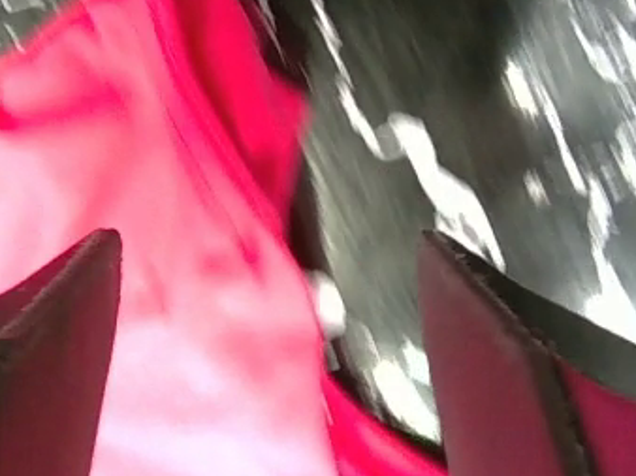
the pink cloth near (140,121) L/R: left
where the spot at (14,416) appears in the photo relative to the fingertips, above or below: below
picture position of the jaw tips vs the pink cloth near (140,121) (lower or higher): lower
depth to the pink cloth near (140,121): 7.1 inches
